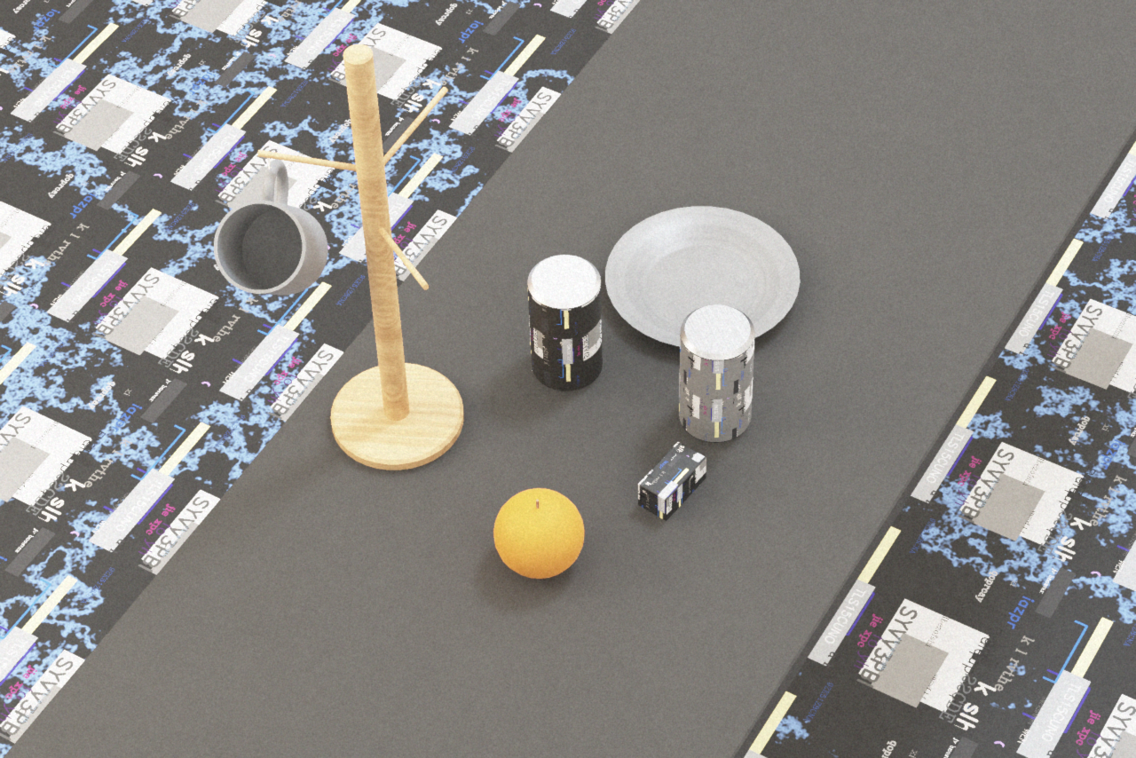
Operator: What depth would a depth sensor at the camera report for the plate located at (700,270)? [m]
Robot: 2.61 m
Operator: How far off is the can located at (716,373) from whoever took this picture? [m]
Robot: 2.40 m
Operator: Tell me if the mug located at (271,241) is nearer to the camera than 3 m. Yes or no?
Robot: yes
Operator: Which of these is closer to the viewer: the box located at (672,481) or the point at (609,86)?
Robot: the box located at (672,481)
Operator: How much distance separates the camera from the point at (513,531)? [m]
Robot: 2.33 m
